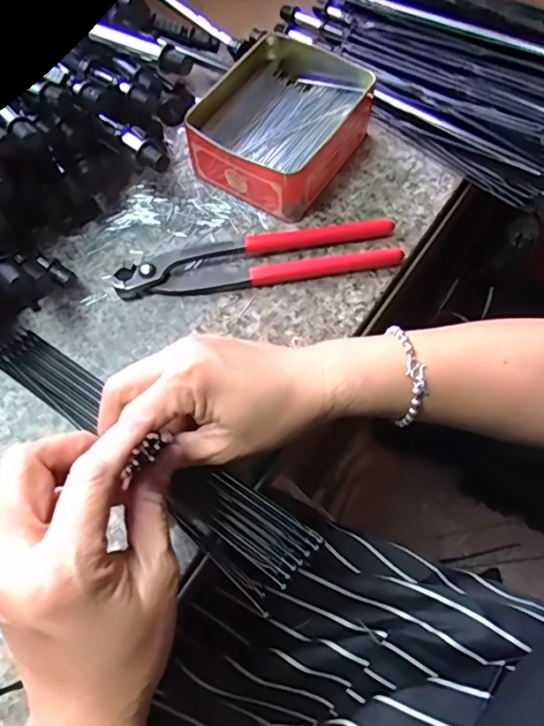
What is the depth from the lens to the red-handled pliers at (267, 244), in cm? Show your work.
Edge pixels: (113, 287), (398, 248)
Actual span across the line of sight: about 20.2 cm
Span in the image = sqrt((398 - 113)^2 + (287 - 248)^2) = 288 px
Focal length: about 520 px
Distance = focal length * actual span / span in the image = 520 * 20.2 / 288 = 36.5 cm
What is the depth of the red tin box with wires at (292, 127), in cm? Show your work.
Edge pixels: (318, 47), (240, 199)
Actual span across the line of sight: about 12.8 cm
Span in the image = sqrt((318 - 240)^2 + (199 - 47)^2) = 171 px
Distance = focal length * actual span / span in the image = 520 * 12.8 / 171 = 38.9 cm
